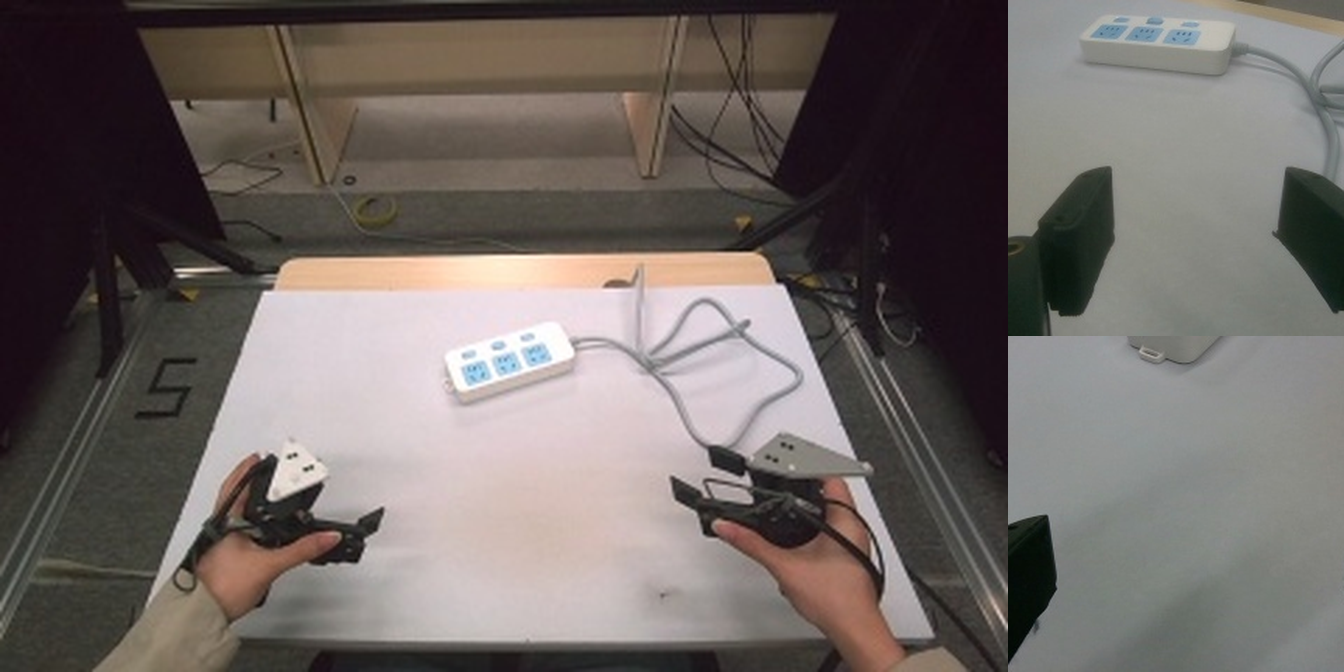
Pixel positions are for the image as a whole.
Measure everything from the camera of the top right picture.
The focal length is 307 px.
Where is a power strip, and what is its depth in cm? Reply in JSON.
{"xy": [1162, 42], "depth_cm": 31.5}
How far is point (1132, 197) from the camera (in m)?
0.22
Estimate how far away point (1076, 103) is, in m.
0.30
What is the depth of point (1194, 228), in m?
0.20
